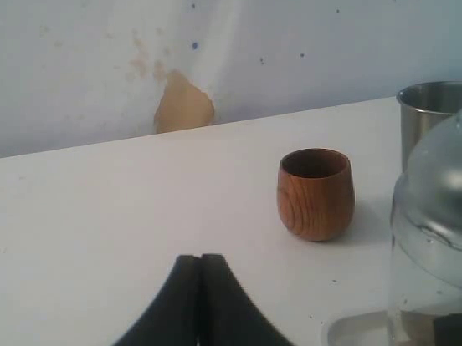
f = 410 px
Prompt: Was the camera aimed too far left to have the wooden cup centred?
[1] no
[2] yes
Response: 2

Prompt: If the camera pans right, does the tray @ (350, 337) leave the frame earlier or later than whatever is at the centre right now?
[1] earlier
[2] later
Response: 2

